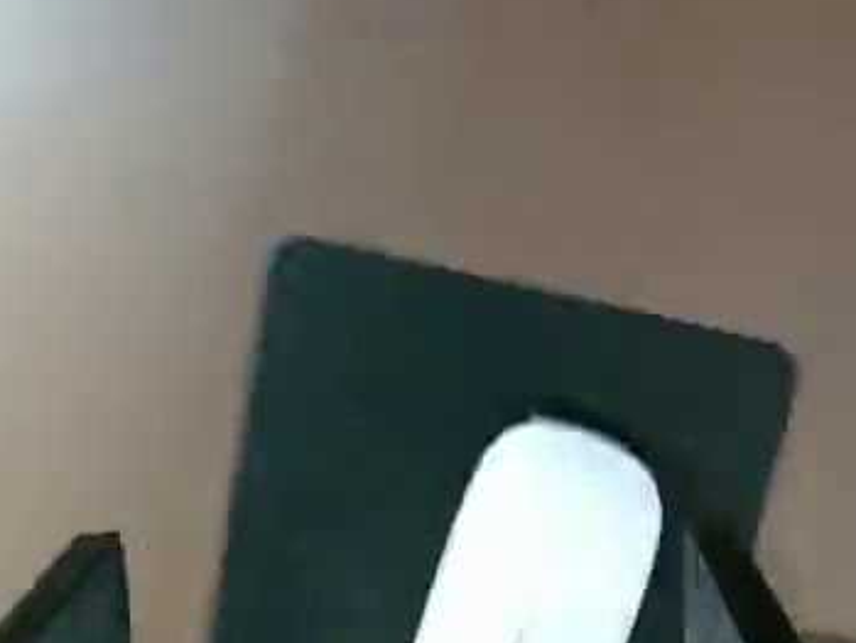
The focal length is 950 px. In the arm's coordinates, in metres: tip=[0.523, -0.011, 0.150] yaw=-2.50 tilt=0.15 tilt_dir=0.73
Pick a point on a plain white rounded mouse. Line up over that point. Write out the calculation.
Plain white rounded mouse: at (533, 597)
Going straight down, the gripper lands at: (511, 315)
Error right in the image: about 0.010 m
Error up in the image: about -0.070 m
Image right, in the arm's axes = (cos(yaw), sin(yaw)) = (cos(-2.50), sin(-2.50)) = (-0.801, -0.598)
Image up, in the arm's axes = (-sin(yaw), cos(yaw)) = (0.598, -0.801)
Move = error right * image right + error up * image up = 0.010 * (-0.801, -0.598) + (-0.070) * (0.598, -0.801) = (-0.050, 0.050) m
New position = tip + move = (0.523, -0.011) + (-0.050, 0.050) = (0.473, 0.039) m
Length of the move = sqrt((-0.050)^2 + 0.050^2) = 0.071 m
Already lined up (within 0.02 m)? 0.071 >= 0.02, so no
